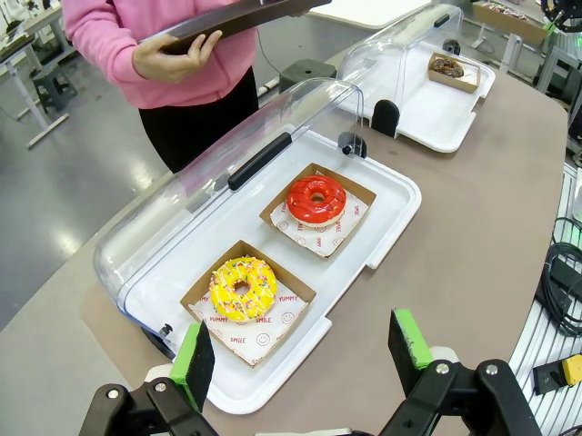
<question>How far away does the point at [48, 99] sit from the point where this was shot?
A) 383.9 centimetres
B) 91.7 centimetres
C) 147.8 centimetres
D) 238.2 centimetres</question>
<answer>D</answer>
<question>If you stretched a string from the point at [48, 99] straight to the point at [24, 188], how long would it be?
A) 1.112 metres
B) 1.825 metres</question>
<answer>A</answer>
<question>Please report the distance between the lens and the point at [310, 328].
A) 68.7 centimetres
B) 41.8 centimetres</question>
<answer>B</answer>
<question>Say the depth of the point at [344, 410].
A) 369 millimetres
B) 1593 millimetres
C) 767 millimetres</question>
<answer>A</answer>
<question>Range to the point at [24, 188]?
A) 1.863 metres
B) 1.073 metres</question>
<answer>A</answer>
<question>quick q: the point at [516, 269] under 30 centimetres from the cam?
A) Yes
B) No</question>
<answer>B</answer>
